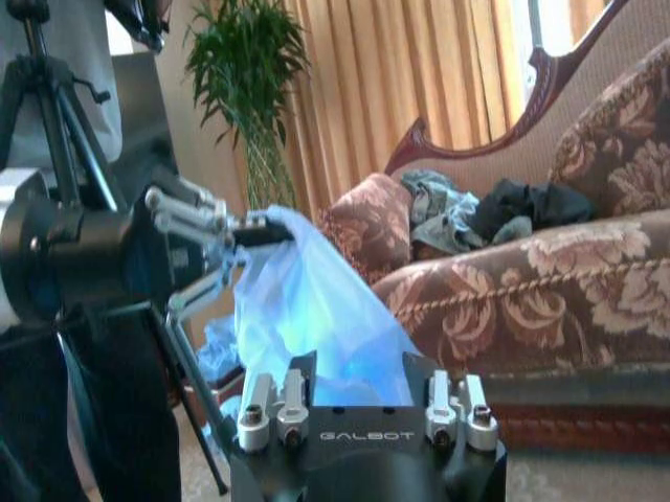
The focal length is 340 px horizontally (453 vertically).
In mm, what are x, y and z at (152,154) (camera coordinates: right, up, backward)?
(-1236, 522, -2258)

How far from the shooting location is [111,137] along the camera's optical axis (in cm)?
79.1

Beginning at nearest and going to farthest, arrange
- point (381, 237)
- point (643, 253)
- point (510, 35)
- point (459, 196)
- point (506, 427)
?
point (643, 253)
point (506, 427)
point (381, 237)
point (459, 196)
point (510, 35)

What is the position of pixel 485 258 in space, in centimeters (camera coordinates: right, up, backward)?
(40.1, 0.0, -93.1)

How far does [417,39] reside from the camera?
2.345 metres

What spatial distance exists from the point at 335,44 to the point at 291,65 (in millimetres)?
488

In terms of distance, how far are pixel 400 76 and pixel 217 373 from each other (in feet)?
6.261

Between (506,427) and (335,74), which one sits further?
(335,74)

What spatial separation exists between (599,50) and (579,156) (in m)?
0.501

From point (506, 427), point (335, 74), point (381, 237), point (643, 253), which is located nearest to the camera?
point (643, 253)

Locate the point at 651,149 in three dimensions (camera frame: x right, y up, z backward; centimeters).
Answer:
(106.9, 28.2, -115.8)

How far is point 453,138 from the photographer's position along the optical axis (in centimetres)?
236.7

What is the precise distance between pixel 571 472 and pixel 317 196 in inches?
90.74

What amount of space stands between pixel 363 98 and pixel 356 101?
0.200 ft

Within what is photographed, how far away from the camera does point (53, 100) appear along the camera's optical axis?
0.674m

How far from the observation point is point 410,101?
2.424 metres

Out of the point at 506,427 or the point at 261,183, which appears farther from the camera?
the point at 261,183

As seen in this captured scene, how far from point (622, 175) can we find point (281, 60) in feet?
6.058

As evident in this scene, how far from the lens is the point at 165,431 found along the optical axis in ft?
2.875

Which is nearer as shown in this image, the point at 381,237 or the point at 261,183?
the point at 381,237

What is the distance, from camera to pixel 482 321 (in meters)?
0.865

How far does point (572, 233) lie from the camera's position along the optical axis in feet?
2.907

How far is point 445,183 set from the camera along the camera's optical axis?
5.418 feet
